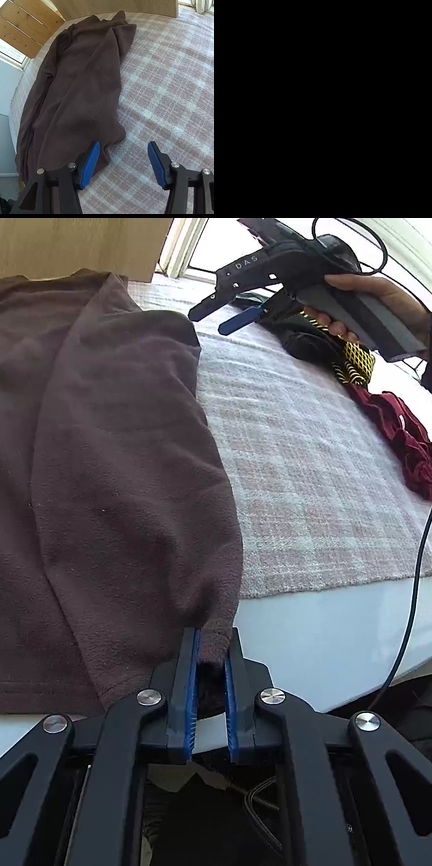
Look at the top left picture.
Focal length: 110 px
point-to-point distance the checked cloth at <178, 94>–pixel <154, 178>: 0.100 meters.
Euclidean pixel <211, 156>–pixel <40, 135>: 0.284 meters.
pixel <40, 135> camera range: 0.203 meters.
